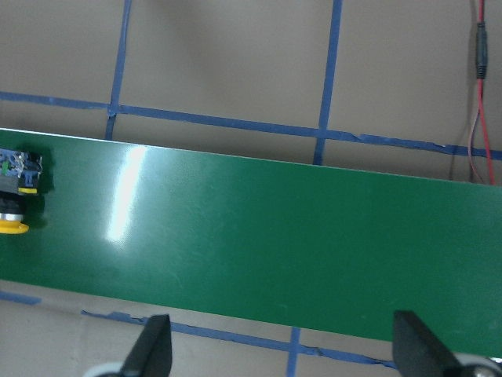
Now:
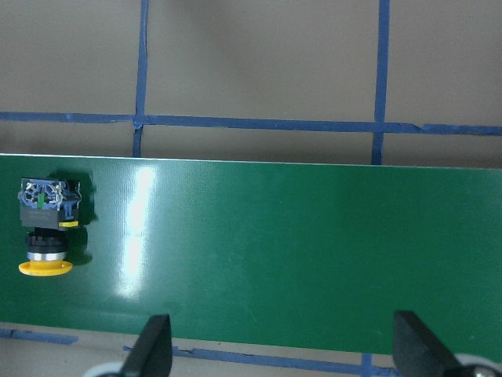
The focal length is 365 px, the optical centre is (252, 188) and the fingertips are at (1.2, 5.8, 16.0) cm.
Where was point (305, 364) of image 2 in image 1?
[241, 339]
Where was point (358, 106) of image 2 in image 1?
[304, 113]
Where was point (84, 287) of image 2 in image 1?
[38, 248]
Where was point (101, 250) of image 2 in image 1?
[57, 218]
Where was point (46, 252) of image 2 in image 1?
[6, 212]
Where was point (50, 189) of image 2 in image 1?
[13, 158]
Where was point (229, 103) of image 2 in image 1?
[193, 101]
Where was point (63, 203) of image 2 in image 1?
[24, 172]
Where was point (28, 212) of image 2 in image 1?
out of view
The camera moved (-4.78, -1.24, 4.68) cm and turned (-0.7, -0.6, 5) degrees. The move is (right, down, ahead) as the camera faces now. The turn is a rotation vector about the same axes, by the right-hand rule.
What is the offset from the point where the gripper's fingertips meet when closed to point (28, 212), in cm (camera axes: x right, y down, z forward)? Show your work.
In image 1: out of view, so can't triangulate
Estimated depth ≈ 30.3 cm
Right of the camera = (x − centre x) × depth / focal length = (28 − 252) × 30.3 / 365 = -18.6 cm
Down from the camera = (y − centre y) × depth / focal length = (212 − 188) × 30.3 / 365 = 2.0 cm
Offset = (right, down, depth) − fingertips = (-18.6, 2.0, 30.3) − (1.2, 5.8, 16.0) = (-19.8, -3.8, 14.3) cm
Would closing now pinch that exact spot? no
